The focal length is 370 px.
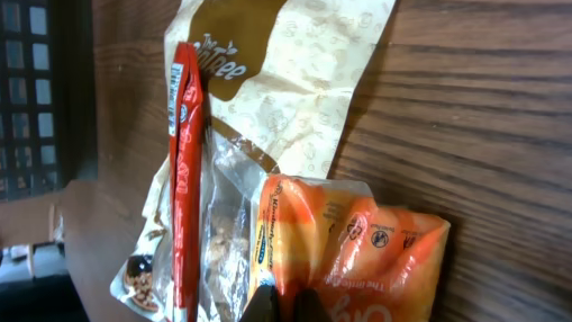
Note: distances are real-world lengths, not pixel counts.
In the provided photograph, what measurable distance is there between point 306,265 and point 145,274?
0.640 ft

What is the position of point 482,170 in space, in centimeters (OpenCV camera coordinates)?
(5.5, 0.3, 9.9)

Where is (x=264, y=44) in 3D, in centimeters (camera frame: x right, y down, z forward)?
(-0.8, -4.5, 14.4)

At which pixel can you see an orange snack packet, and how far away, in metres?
[374, 253], 0.092 metres

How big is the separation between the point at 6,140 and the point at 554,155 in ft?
1.524

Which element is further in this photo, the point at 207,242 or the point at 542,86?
the point at 207,242

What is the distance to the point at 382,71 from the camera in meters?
0.123

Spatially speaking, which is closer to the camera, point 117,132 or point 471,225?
point 471,225

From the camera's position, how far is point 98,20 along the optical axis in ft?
1.353

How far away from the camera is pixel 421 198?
114 millimetres

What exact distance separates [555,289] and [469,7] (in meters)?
0.077

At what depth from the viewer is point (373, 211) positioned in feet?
0.310

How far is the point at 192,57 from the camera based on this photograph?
0.513 ft

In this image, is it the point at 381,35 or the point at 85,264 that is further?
the point at 85,264

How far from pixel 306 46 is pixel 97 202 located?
44.1 centimetres

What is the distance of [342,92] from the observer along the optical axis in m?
0.120

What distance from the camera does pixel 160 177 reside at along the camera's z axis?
241mm

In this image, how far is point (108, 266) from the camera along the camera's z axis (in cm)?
45.5
